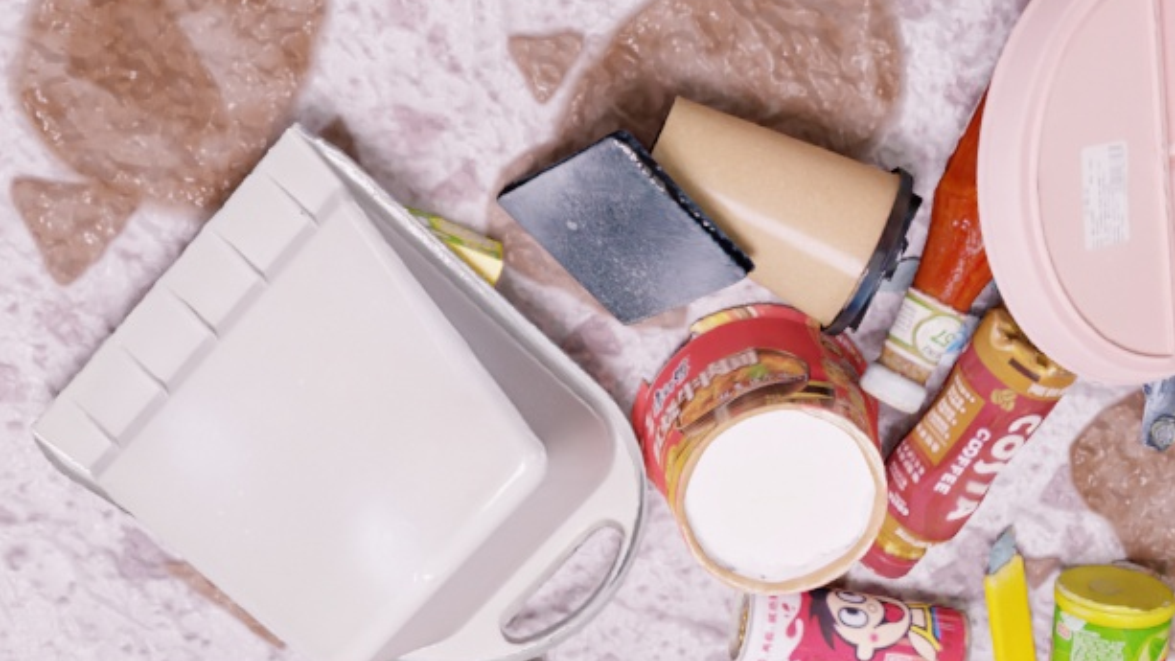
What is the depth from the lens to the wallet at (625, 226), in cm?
87.4
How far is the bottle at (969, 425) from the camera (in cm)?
95.2
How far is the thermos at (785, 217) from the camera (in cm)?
88.9
